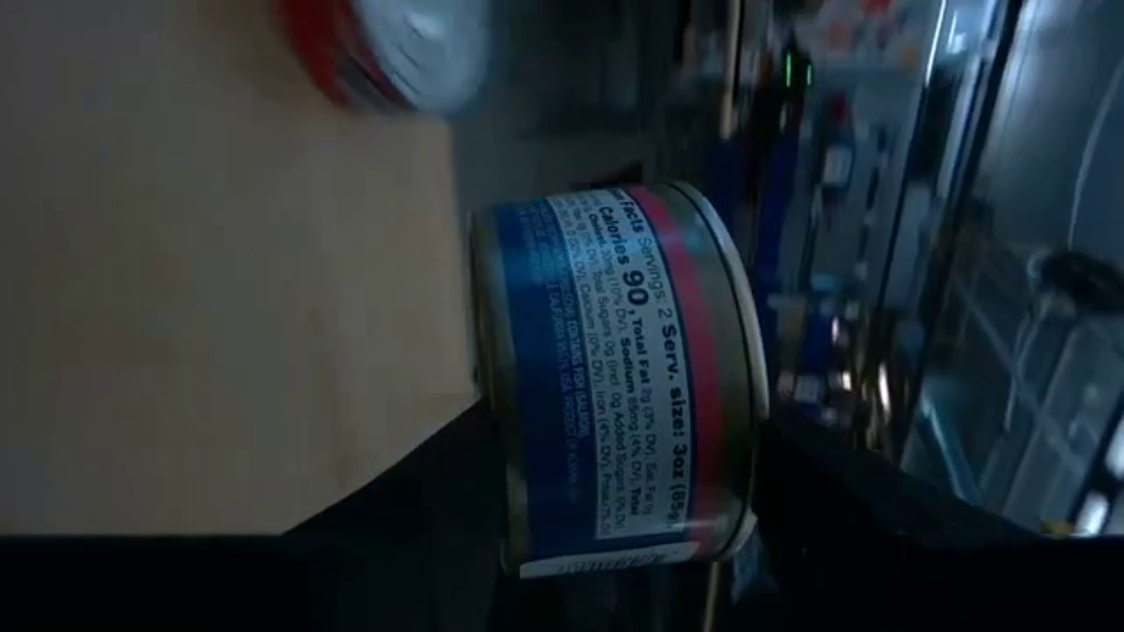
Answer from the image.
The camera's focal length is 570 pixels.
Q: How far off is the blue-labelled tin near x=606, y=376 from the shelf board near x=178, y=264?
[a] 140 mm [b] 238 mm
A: a
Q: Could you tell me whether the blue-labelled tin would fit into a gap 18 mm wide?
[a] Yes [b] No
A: b
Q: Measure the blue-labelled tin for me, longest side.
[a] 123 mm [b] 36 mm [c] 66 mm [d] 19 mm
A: c
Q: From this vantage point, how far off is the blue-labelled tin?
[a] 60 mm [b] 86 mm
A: b
